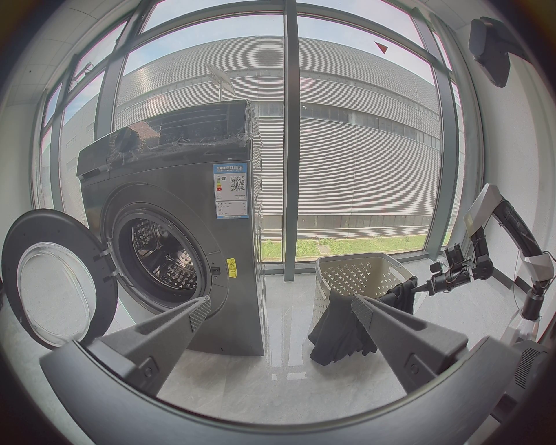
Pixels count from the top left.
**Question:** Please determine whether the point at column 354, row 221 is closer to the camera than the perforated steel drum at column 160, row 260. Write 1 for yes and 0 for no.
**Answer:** 0

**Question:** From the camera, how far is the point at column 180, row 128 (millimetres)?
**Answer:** Roughly 237mm

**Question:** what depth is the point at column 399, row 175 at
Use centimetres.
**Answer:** Roughly 93.9cm

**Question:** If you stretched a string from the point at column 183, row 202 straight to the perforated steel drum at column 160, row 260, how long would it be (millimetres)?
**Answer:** Roughly 454mm

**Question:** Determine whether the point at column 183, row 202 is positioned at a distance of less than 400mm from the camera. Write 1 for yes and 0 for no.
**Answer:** 1

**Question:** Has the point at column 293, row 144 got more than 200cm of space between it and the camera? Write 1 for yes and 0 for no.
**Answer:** 0

